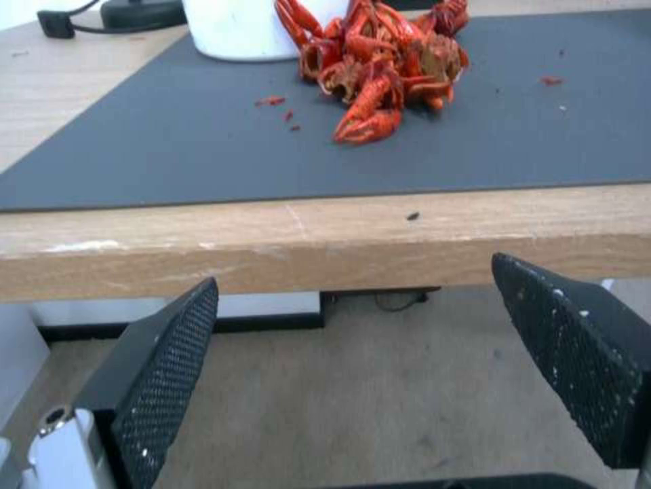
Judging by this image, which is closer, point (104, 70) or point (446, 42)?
point (446, 42)

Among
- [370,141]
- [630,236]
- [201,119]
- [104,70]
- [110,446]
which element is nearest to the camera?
[110,446]

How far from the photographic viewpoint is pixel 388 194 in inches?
6.65

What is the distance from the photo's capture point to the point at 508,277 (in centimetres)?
10.6

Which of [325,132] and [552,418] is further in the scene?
[552,418]

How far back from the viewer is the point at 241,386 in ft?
3.169

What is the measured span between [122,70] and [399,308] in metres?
0.983

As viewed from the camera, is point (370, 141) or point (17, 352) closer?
point (370, 141)

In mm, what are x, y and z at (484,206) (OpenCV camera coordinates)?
(77, -15, 160)

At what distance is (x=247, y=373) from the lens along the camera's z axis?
3.270ft

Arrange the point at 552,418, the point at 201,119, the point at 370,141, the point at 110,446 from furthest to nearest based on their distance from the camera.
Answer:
the point at 552,418, the point at 201,119, the point at 370,141, the point at 110,446

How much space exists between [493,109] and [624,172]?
87 mm

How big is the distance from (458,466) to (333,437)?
1.032 ft

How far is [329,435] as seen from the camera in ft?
2.862

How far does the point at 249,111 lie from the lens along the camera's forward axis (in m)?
0.253

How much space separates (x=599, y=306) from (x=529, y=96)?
0.219 m

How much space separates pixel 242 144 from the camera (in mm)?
213

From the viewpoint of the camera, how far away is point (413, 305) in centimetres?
117.0

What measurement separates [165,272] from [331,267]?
7.6 centimetres

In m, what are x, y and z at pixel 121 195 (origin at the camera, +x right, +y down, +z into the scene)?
(-0.107, -0.021, 0.175)

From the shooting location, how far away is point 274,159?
197 mm

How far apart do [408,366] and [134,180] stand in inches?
37.02

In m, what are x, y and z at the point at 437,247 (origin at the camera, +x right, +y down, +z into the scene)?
(0.050, 0.000, 0.147)
